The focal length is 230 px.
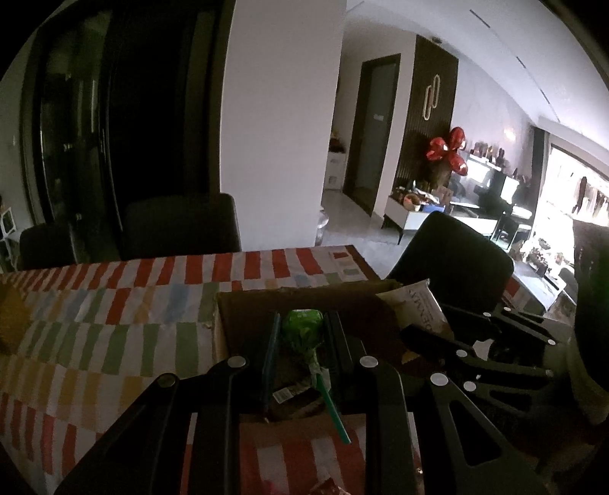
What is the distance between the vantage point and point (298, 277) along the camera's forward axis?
53.0 cm

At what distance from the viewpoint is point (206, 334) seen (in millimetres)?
367

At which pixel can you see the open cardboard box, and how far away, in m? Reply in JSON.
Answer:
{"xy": [289, 301], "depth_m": 0.268}

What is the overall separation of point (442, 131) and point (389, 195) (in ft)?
3.43

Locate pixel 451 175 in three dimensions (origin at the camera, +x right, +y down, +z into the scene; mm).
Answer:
(1924, -1072, 2413)

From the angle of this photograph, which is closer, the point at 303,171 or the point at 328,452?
the point at 328,452

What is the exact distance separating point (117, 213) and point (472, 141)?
12.356 ft

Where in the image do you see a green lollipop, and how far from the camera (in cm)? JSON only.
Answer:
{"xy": [302, 333], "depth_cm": 11.9}

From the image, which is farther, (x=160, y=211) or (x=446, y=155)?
(x=446, y=155)

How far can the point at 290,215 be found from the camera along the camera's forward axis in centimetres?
143.9

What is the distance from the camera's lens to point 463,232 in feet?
2.04

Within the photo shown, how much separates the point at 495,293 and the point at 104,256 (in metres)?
2.16

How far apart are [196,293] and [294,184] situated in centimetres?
102.7

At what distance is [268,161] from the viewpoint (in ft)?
3.94

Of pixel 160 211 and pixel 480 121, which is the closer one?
pixel 160 211

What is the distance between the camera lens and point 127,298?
0.40m

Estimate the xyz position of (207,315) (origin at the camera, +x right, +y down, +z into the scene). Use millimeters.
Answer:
(-176, 104, 404)

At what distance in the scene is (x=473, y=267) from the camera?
575 millimetres

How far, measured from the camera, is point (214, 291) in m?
0.46
